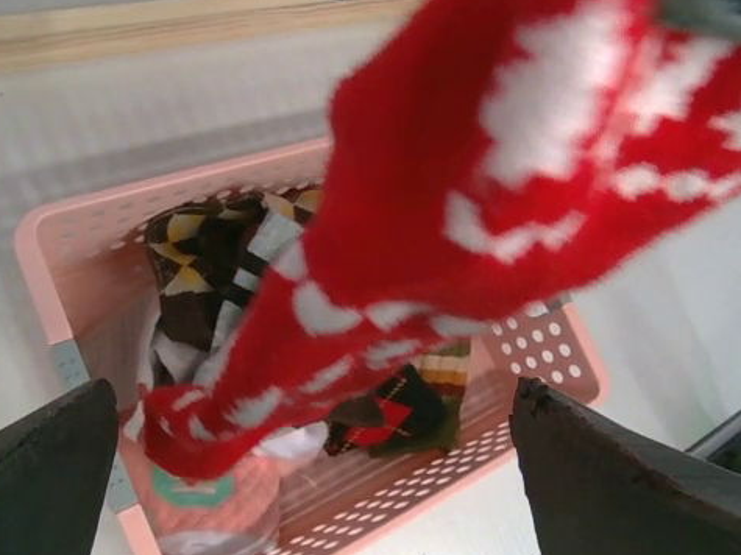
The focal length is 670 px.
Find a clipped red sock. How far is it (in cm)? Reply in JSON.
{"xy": [548, 127], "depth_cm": 5.3}
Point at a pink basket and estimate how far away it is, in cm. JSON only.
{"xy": [99, 321], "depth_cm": 38.2}
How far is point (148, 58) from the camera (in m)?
0.453
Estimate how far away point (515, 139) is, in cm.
5.4
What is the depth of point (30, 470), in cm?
10.4
